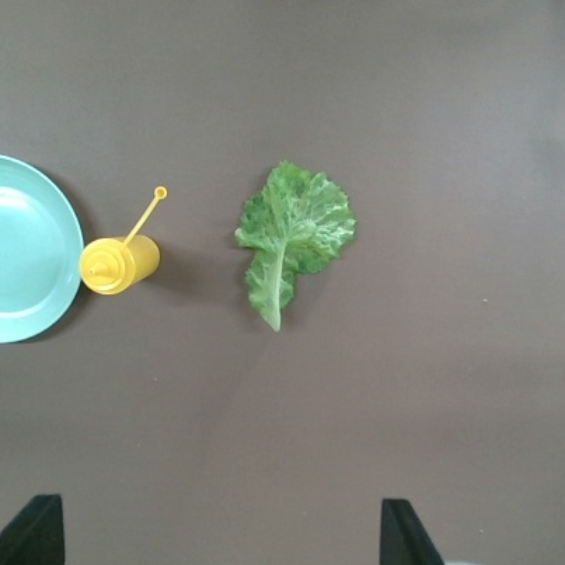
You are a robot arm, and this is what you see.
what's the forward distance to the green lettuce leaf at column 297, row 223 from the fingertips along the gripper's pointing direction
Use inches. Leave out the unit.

16.7

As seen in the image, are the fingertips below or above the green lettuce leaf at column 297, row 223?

below

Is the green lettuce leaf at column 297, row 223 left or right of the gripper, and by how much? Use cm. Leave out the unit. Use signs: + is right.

5.2

